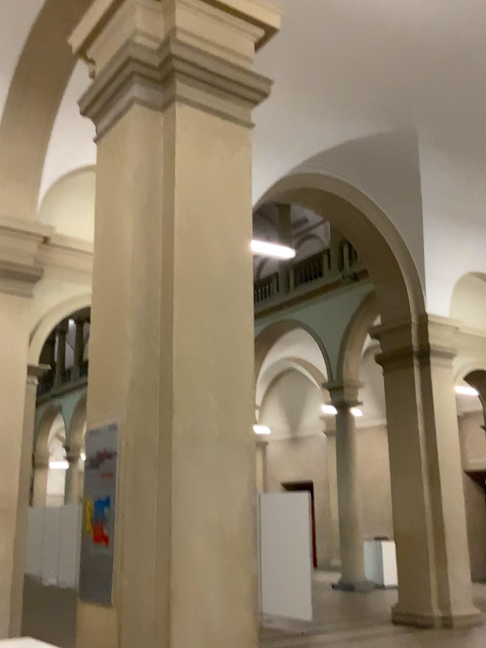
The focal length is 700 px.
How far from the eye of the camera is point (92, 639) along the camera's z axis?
3528mm

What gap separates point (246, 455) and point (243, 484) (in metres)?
0.16

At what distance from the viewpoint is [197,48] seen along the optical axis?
4.25 m

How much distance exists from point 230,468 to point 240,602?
2.23ft

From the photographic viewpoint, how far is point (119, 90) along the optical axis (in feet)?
14.1

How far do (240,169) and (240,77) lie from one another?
1.92ft

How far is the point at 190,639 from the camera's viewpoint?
339 cm

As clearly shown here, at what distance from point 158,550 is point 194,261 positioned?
1554 mm

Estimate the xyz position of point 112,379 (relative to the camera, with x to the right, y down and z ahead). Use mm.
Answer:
(-722, 308, 3864)

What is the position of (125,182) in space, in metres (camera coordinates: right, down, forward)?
(-0.69, -0.83, 4.17)

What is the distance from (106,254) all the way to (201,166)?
76cm

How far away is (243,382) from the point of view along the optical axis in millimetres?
3883

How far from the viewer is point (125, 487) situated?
3.63m

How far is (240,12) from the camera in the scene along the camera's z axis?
4394 mm

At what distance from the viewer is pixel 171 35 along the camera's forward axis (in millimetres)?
4271

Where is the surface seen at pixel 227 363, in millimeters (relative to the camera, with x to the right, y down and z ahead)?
(-87, 216, 3850)

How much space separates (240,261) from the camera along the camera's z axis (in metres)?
4.04
